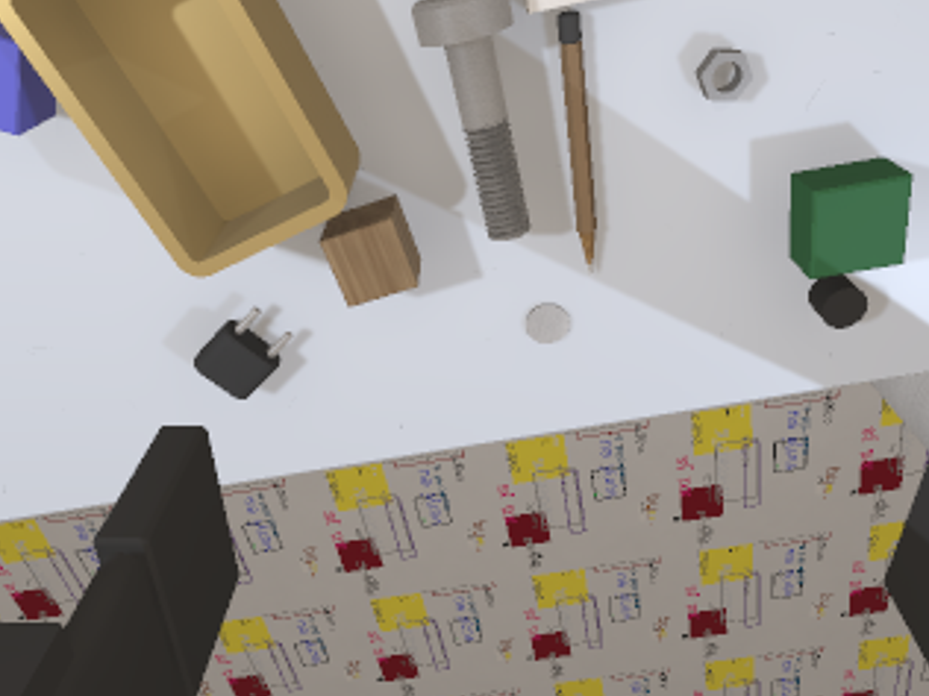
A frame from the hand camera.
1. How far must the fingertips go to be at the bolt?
Around 24.8 cm to the bolt.
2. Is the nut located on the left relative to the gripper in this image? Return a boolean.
False
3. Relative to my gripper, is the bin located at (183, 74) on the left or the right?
I'm going with left.
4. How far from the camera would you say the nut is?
About 33.8 cm from the camera.
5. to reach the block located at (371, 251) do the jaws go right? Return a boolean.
False
